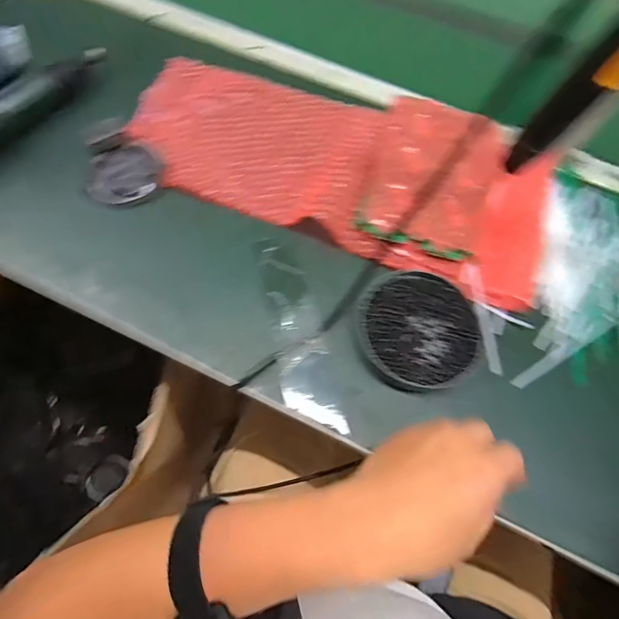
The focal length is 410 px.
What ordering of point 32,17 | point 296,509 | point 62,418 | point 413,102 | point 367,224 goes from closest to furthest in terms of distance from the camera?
point 296,509
point 367,224
point 413,102
point 32,17
point 62,418

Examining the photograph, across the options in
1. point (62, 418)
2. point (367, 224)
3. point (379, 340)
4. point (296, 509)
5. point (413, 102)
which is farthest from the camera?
point (62, 418)

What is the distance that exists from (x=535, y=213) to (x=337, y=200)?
0.22 meters

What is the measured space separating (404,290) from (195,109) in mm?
334

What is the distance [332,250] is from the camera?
0.43m

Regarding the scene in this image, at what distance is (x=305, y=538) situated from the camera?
0.25 meters

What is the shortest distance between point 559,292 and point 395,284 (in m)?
0.17

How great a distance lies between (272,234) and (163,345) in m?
0.16

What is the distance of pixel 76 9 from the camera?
590mm

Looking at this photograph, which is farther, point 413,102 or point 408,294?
point 413,102

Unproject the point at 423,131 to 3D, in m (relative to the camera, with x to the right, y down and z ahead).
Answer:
(0.131, -0.205, 0.468)

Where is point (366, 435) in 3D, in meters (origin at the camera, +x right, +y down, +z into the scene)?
(0.050, 0.110, 0.362)

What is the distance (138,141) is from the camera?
0.45m

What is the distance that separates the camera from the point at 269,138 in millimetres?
475

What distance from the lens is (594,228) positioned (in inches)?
17.87

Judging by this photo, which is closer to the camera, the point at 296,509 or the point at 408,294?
the point at 296,509

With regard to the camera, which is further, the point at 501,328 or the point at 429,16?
the point at 429,16

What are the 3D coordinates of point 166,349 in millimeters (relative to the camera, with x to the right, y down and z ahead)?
(-133, 37, 373)

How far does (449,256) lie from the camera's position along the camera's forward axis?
417 millimetres

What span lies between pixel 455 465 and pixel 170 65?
21.93 inches

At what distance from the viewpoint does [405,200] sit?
0.43 meters

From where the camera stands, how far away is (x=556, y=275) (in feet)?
1.40

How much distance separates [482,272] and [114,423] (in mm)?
802
